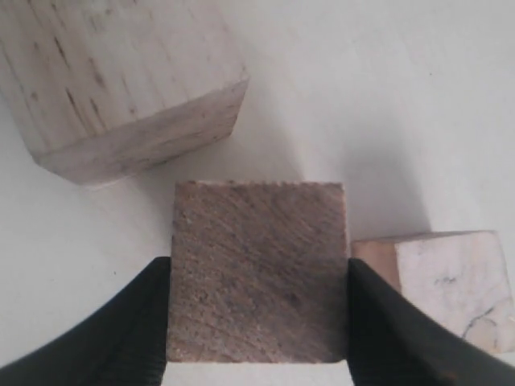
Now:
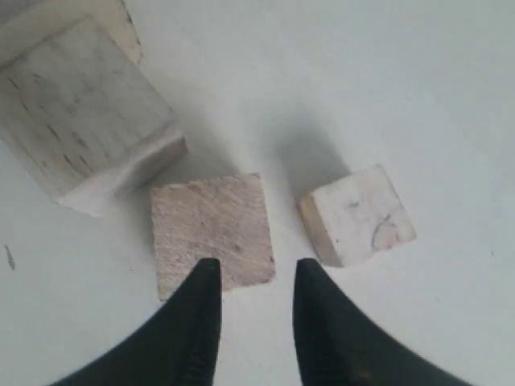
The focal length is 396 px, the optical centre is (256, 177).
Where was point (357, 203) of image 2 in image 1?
[454, 279]
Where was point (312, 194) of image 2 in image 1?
[397, 247]
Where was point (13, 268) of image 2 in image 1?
out of view
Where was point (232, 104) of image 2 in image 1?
[303, 90]
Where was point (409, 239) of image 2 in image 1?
[510, 348]
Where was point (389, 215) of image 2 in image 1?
[493, 307]
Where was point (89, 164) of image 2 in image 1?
[102, 116]
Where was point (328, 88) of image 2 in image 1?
[428, 107]
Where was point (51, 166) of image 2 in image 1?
[42, 102]
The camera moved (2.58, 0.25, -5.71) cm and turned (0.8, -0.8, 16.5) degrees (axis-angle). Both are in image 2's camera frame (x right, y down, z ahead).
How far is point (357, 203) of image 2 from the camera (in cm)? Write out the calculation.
Match in image 1: (454, 279)
Lens distortion: small
Corrected for the turn = (454, 279) rotated by (-0.8, 0.8, -16.5) degrees = (483, 224)
Parallax in x = 483 - 357 = 126 px
Pixels from centre = 483 - 256 = 227 px
Depth = (focal length * move right - pixels from centre * move ahead) / parallax = (396 * 2.58 - 227 * (-5.71)) / 126 = (1021.68 - (-1296.17)) / 126 = 2317.85 / 126 = 18.4 cm
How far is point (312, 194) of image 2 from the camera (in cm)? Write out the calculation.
Match in image 1: (397, 247)
Lens distortion: small
Corrected for the turn = (397, 247) rotated by (-0.8, 0.8, -16.5) degrees = (418, 209)
Parallax in x = 418 - 312 = 106 px
Pixels from centre = 418 - 256 = 162 px
Depth = (focal length * move right - pixels from centre * move ahead) / parallax = (396 * 2.58 - 162 * (-5.71)) / 106 = (1021.68 - (-925.02)) / 106 = 1946.7 / 106 = 18.4 cm
